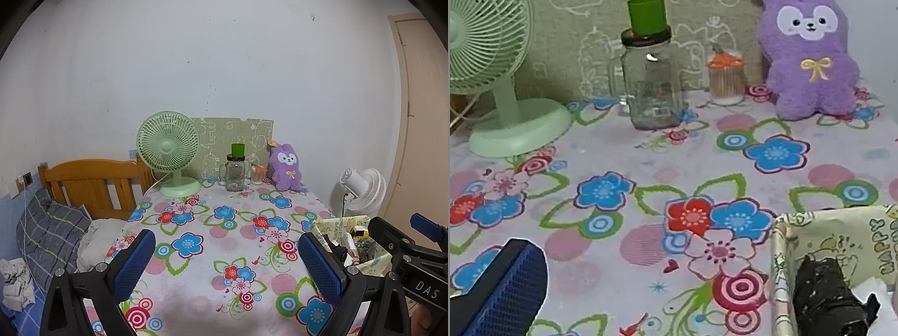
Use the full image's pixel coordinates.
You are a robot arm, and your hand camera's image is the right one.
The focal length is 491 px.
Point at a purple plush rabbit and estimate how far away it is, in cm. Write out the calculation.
Position in the image: (810, 49)
Edge pixels: (766, 58), (848, 42)
Span in the image = √((848 - 766)² + (58 - 42)²) = 84 px
Actual span ≈ 12.5 cm
Distance from the camera = focal length · actual span / span in the image = 491 · 12.5 / 84 = 73.1 cm
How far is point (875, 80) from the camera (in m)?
0.855
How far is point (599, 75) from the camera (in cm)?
81.8
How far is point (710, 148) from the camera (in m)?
0.646
